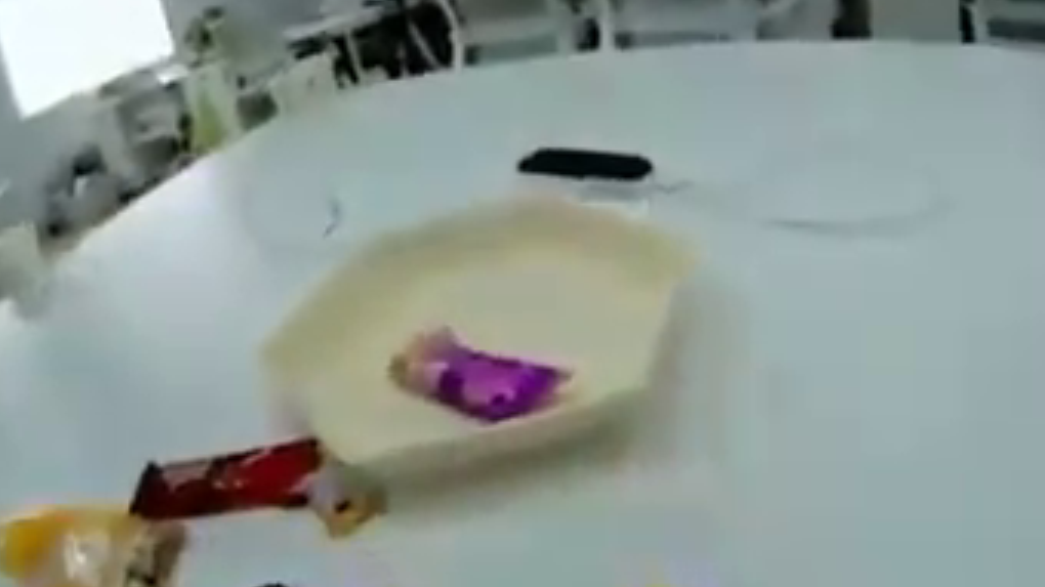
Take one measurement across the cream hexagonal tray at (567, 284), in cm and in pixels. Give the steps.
Physical size: about 20.4 cm
Edges: (277, 390), (683, 279)
Size in the image = sqrt((683 - 277)^2 + (390 - 279)^2) = 421 px
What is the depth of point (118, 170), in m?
3.87
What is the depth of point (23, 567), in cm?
22.5
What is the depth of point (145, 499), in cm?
25.9
